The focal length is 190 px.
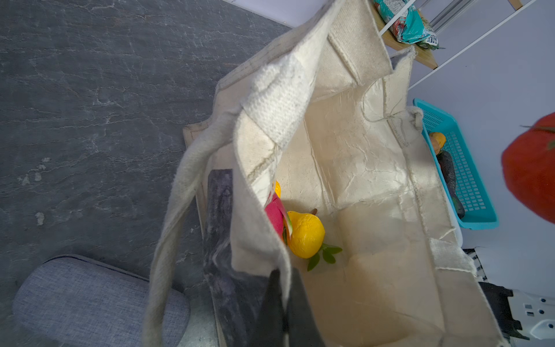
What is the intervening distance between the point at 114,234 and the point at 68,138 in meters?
0.136

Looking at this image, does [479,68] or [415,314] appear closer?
[415,314]

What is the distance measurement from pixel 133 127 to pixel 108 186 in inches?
3.53

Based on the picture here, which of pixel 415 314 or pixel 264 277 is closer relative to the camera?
pixel 264 277

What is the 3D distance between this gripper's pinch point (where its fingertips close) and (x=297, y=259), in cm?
19.9

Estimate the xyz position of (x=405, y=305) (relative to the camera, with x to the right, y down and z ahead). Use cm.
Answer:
(14.0, 14.1, 21.7)

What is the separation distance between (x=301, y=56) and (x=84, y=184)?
313mm

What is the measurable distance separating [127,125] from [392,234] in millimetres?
410

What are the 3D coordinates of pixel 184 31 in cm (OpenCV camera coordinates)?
(-20.0, -26.9, 40.1)

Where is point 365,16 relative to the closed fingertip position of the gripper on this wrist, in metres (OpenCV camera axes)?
(0.060, -0.152, 0.042)

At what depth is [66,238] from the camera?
227 millimetres

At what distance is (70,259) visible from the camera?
204 millimetres

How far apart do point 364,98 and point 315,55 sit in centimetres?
15.5

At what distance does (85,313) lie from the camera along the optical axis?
0.196 meters

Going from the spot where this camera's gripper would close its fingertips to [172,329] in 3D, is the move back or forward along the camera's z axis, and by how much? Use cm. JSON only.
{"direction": "forward", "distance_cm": 12.6}

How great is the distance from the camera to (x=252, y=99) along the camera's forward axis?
0.085 meters

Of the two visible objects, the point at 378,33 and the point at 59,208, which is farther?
the point at 59,208

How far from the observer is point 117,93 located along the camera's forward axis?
0.997 feet

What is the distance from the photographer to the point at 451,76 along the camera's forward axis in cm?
68.8

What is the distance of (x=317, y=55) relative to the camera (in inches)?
3.89

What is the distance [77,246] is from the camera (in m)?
0.229

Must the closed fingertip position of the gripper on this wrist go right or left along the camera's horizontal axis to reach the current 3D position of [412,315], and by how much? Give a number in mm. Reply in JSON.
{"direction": "right", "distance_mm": 143}

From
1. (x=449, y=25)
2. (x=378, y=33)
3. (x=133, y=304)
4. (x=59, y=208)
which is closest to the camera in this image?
(x=378, y=33)

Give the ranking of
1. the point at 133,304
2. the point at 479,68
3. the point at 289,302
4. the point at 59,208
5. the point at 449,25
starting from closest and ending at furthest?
the point at 289,302 → the point at 133,304 → the point at 59,208 → the point at 479,68 → the point at 449,25

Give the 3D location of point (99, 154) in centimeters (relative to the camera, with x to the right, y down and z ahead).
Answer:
(-25.0, -2.1, 26.7)

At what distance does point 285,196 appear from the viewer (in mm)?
338

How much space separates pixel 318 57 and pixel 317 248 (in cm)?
23.1
